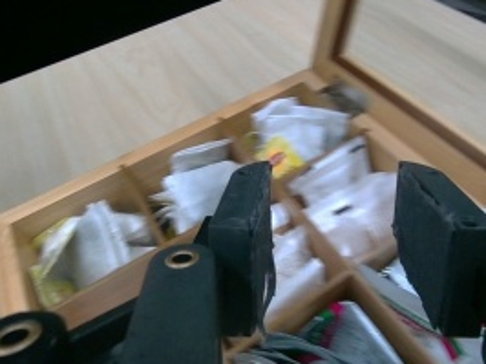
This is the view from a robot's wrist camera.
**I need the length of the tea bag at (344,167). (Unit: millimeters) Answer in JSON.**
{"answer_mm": 53}

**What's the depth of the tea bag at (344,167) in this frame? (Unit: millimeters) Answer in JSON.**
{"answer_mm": 245}

